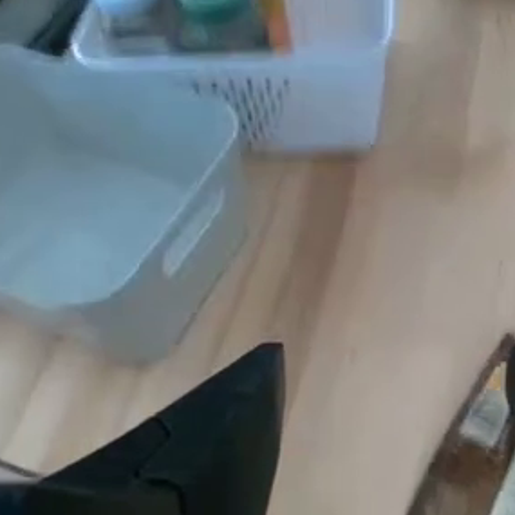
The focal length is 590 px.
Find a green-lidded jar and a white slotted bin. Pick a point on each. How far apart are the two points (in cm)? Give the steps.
Green-lidded jar: at (223, 24), depth ~ 32.9 cm
White slotted bin: at (46, 177), depth ~ 40.6 cm
Gap across the image ~ 15.8 cm
Depth gap = 40.6 - 32.9 = 7.7 cm
Straight-line distance = sqrt(gap across the image**2 + depth gap**2) = sqrt(15.8**2 + 7.7**2) = 17.6 cm
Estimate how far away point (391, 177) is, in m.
0.392
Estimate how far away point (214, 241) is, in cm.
32.9
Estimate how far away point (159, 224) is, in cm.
37.9
